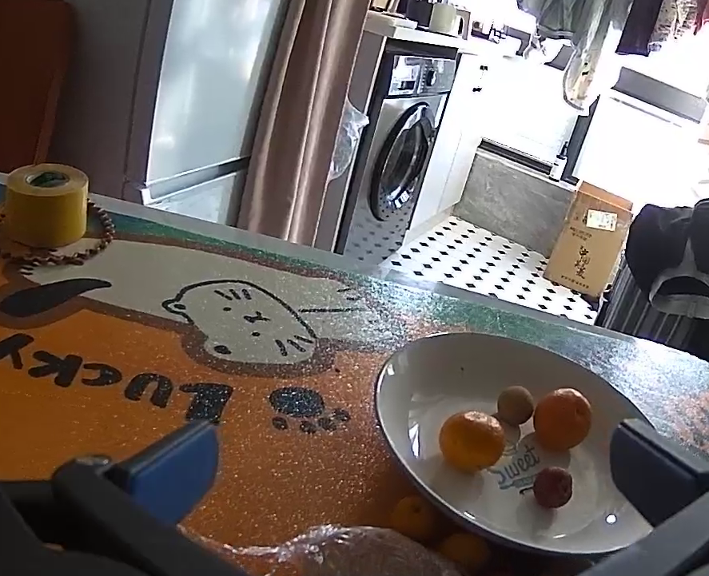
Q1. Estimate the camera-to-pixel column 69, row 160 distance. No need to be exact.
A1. Its depth is about 1.0 m.

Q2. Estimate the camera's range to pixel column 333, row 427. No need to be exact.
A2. Maybe 0.4 m.

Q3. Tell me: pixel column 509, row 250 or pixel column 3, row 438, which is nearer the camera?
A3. That would be pixel column 3, row 438.

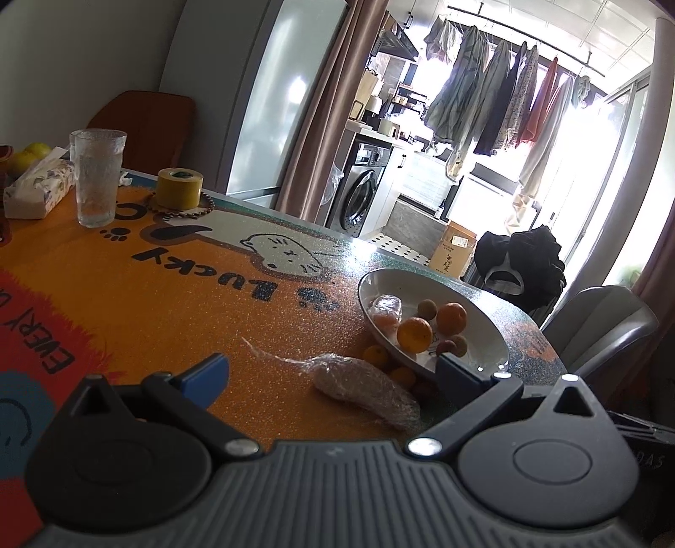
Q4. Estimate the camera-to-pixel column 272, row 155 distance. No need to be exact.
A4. Its depth is about 1.1 m.

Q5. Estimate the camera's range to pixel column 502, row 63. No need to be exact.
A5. Maybe 1.5 m.

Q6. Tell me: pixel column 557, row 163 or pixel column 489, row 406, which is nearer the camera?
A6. That would be pixel column 489, row 406.

